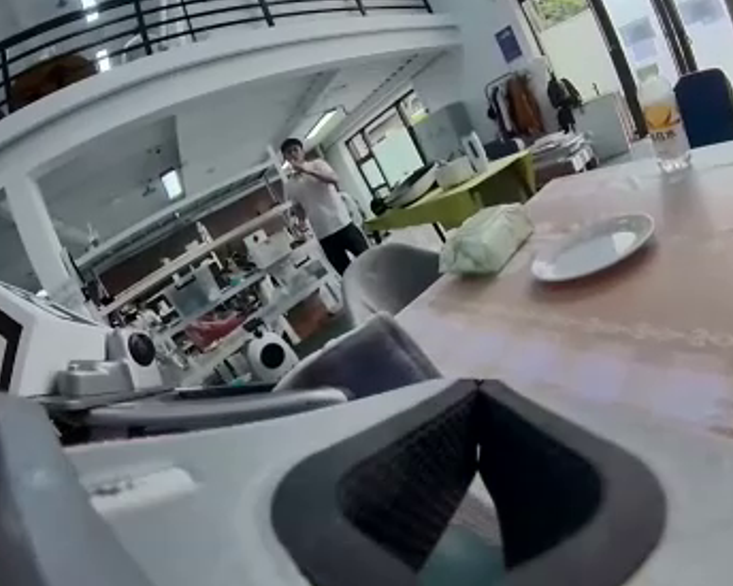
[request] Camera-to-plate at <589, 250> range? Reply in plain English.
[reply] About 0.32m.
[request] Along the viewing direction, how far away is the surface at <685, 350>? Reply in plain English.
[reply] 0.16m from the camera.
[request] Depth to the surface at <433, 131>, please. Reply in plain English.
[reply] Estimated at 3.17m.
